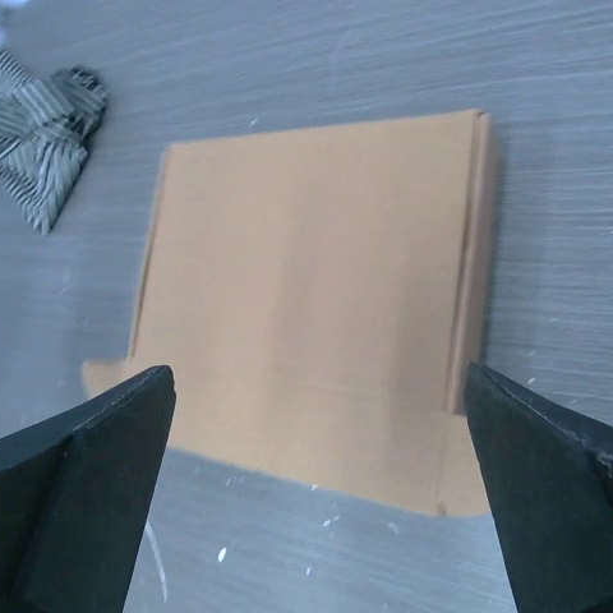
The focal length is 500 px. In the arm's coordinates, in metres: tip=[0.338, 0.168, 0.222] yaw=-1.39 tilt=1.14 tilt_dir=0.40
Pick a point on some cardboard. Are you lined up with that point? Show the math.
Cardboard: pixel (318, 258)
Going straight down, the gripper lands at: (435, 394)
Error right in the image ≈ -0.072 m
Error up in the image ≈ 0.089 m
Image right, in the arm's axes = (cos(yaw), sin(yaw)) = (cos(-1.39), sin(-1.39)) = (0.180, -0.984)
Image up, in the arm's axes = (-sin(yaw), cos(yaw)) = (0.984, 0.180)
Move = error right * image right + error up * image up = -0.072 * (0.180, -0.984) + 0.089 * (0.984, 0.180) = (0.075, 0.087) m
New position = tip + move = (0.338, 0.168) + (0.075, 0.087) = (0.413, 0.255) m
Distance to move = sqrt(0.075^2 + 0.087^2) = 0.115 m
Lined up (within 0.02 m)? 0.115 >= 0.02, so no
